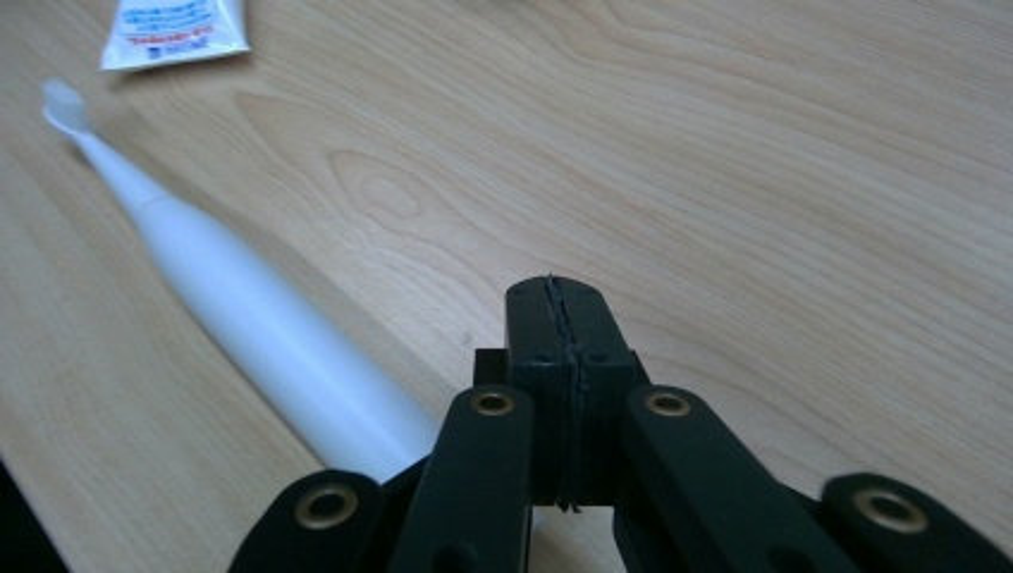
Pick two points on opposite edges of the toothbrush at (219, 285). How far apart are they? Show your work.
True span: about 2.5 cm
Edge pixels: (193, 314), (252, 251)
Span in the image = sqrt((252 - 193)^2 + (314 - 251)^2) = 86 px
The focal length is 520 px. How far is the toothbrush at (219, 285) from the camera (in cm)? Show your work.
Depth = focal length * true span / span in the image = 520 * 2.5 / 86 = 15.1 cm
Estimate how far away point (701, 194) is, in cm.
16.9
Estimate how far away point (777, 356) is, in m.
0.142
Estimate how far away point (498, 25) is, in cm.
21.6
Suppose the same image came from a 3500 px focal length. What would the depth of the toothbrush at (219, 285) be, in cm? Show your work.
Depth = focal length * true span / span in the image = 3500 * 2.5 / 86 = 101.7 cm
